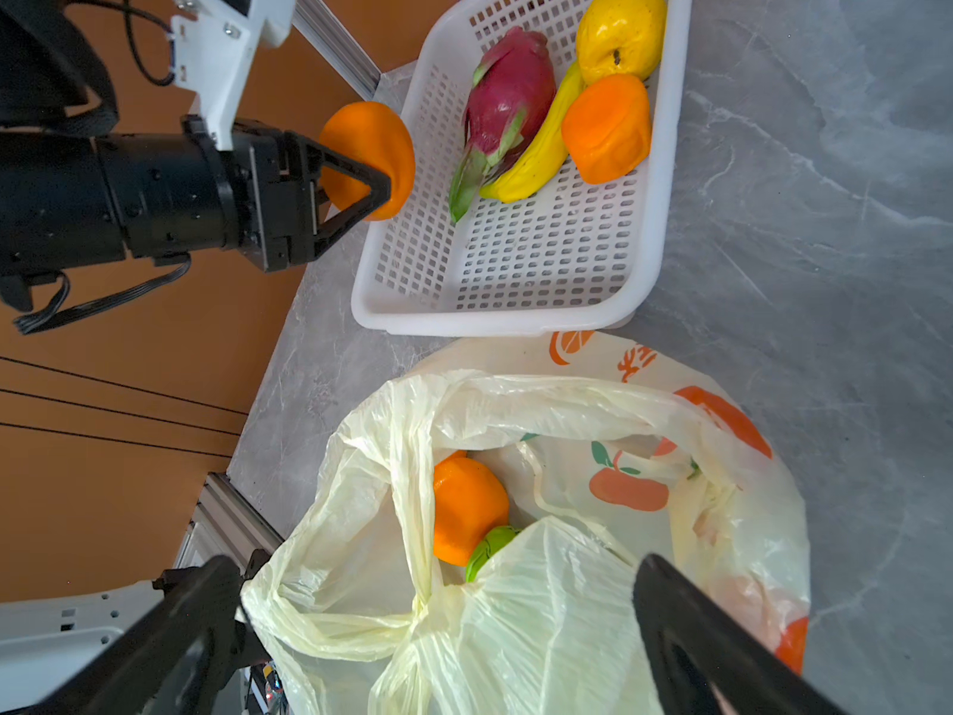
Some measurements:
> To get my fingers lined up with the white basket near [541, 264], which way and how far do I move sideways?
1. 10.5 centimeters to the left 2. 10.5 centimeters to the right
2
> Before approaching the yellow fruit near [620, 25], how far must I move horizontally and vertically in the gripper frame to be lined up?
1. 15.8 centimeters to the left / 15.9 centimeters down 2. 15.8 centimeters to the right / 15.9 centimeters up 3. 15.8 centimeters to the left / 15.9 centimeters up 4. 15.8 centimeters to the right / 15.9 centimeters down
2
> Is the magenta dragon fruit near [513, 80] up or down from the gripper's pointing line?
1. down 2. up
2
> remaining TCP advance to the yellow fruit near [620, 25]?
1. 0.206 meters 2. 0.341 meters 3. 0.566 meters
2
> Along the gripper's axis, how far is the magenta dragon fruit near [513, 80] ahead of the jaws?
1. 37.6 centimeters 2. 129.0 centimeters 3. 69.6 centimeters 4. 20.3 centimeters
1
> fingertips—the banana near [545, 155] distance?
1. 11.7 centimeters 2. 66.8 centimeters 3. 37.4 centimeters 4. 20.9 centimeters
3
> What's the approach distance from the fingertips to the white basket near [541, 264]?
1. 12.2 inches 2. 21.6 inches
1
